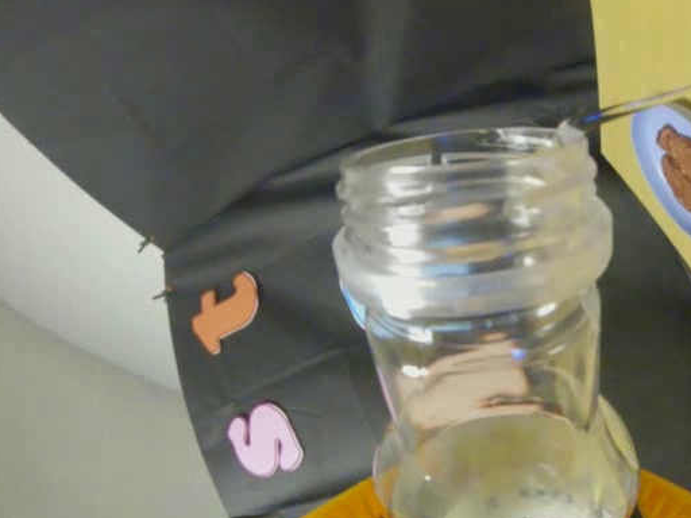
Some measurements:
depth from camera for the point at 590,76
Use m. Estimated at 0.868 meters.
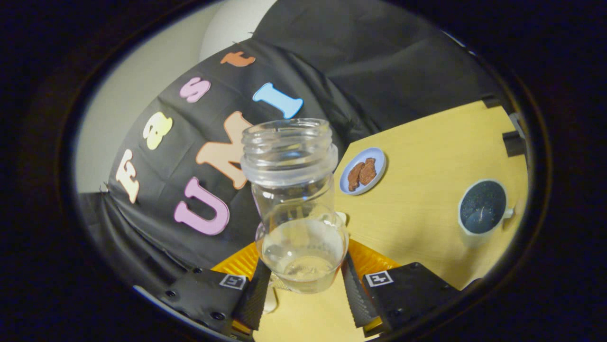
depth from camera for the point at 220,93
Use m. Estimated at 0.674 meters.
